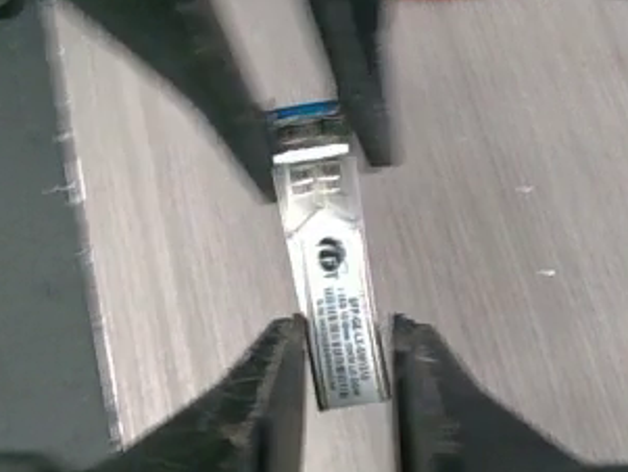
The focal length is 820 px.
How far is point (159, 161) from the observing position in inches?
13.31

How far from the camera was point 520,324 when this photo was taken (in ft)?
0.99

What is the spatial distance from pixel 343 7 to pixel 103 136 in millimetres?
241

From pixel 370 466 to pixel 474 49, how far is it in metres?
0.17

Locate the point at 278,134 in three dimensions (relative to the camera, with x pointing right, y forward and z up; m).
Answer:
(-0.006, 0.150, 0.018)

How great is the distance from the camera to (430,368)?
4.43 inches

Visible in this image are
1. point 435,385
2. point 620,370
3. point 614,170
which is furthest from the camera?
point 614,170

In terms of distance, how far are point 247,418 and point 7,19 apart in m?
0.32

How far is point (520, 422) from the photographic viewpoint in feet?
0.30

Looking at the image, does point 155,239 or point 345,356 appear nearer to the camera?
point 345,356

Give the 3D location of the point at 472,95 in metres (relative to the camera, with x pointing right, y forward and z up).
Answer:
(0.065, 0.331, 0.057)

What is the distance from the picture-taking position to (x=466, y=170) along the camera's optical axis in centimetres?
32.2

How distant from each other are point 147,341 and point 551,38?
20.4 cm

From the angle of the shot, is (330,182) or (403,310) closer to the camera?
(330,182)

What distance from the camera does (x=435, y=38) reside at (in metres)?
0.34

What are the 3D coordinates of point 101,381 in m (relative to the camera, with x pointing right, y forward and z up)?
(-0.080, 0.314, -0.055)

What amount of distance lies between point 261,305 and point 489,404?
0.727 feet

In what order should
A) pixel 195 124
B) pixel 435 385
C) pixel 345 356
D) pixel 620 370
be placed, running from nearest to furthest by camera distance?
pixel 435 385
pixel 345 356
pixel 620 370
pixel 195 124

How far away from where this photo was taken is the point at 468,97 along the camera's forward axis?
33.1 cm

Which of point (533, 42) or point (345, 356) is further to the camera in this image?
point (533, 42)

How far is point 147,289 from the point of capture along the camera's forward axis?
323mm

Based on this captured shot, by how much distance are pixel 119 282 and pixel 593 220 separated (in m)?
0.19

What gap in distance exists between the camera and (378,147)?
0.504ft
